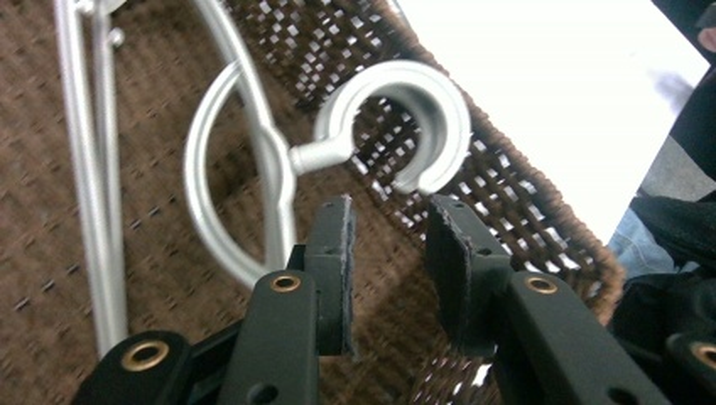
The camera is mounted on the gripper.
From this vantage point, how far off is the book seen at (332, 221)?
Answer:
not in view
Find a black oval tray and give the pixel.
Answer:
black oval tray not found
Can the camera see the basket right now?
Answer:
yes
